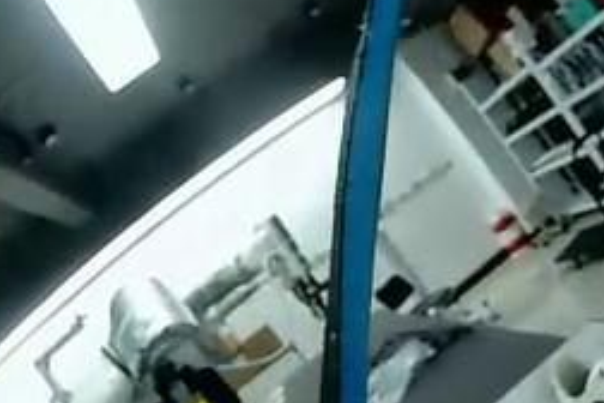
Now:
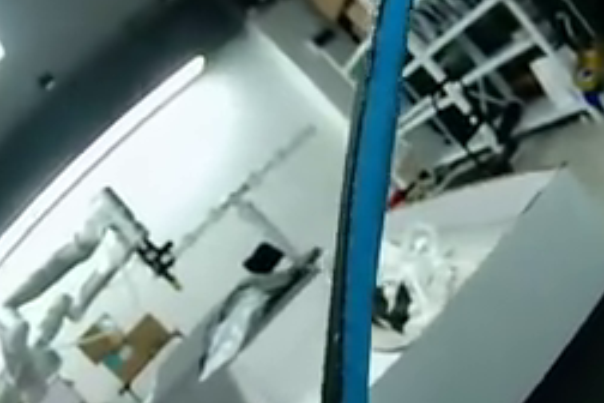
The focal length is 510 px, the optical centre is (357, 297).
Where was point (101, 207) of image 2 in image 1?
[267, 236]
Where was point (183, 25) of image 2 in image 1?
[325, 45]
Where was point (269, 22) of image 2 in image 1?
[410, 52]
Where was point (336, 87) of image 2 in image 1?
[474, 125]
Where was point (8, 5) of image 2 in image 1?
[154, 7]
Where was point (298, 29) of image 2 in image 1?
[438, 62]
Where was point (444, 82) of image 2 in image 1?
[583, 136]
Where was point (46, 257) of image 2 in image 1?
[204, 278]
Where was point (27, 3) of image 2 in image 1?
[173, 7]
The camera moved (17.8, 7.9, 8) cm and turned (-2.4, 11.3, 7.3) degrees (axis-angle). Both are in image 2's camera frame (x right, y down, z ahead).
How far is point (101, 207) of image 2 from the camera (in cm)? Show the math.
Match in image 1: (267, 236)
Lens distortion: too large to triangulate
Depth by eye ≈ 143.7 cm
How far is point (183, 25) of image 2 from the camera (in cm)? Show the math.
Match in image 1: (325, 45)
Lens distortion: too large to triangulate
Depth by eye ≈ 438.1 cm
